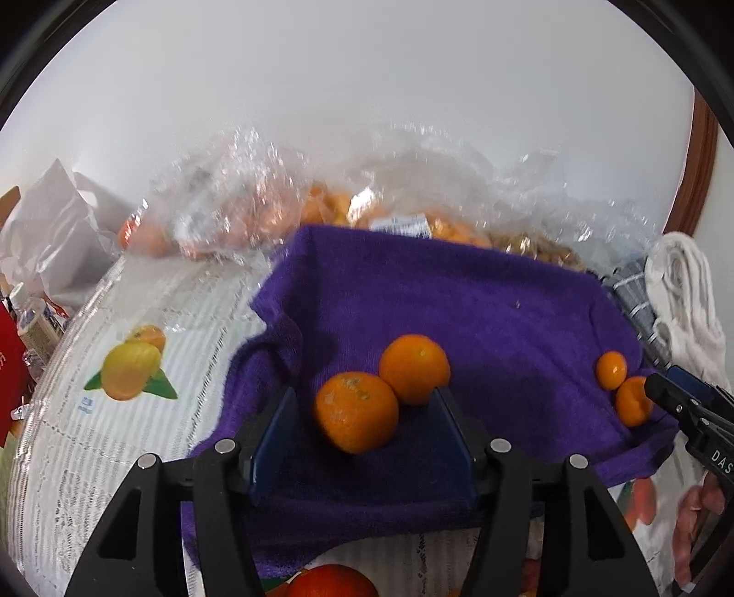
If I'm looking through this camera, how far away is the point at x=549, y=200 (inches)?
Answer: Somewhere near 10.1 inches.
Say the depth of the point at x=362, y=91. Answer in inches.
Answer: 9.6 inches.
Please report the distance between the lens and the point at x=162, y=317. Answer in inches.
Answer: About 7.0 inches from the camera.
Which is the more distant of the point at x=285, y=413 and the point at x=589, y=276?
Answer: The point at x=589, y=276, it's more distant.
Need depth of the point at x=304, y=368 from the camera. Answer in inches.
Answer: It's roughly 6.3 inches from the lens.
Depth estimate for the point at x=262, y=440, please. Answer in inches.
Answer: 3.0 inches or so.
